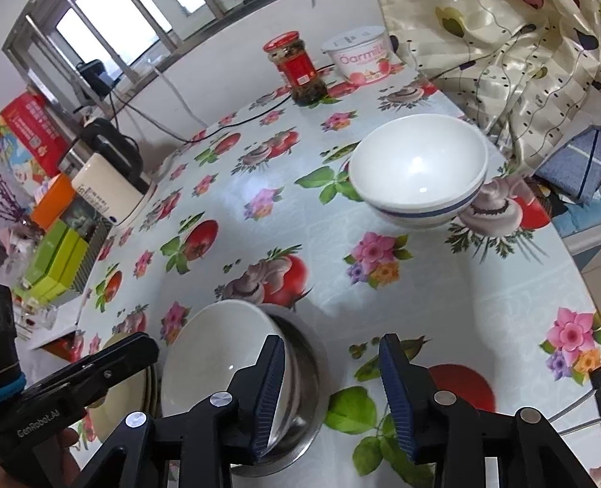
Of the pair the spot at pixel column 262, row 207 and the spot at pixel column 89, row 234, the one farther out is the spot at pixel column 89, row 234.
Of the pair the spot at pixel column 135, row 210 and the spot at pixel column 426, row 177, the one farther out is the spot at pixel column 135, row 210.
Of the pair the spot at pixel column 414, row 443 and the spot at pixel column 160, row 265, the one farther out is the spot at pixel column 160, row 265.
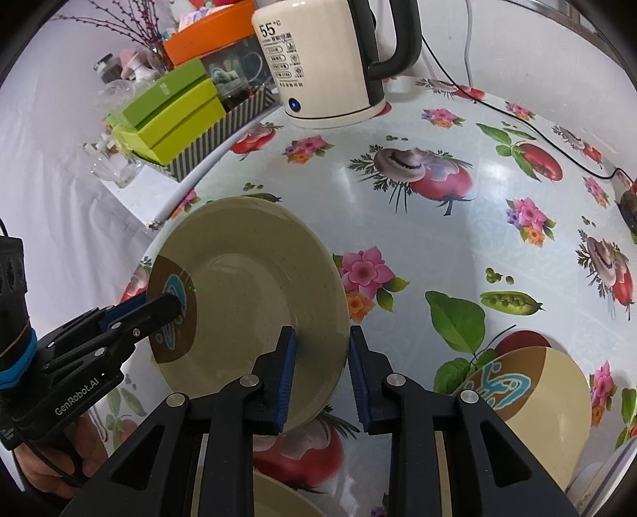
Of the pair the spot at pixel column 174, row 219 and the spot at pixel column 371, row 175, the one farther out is the spot at pixel column 174, row 219.
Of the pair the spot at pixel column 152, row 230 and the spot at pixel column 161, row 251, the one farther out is the spot at pixel column 152, row 230.
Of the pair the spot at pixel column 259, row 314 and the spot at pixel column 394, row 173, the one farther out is the spot at pixel column 394, row 173.
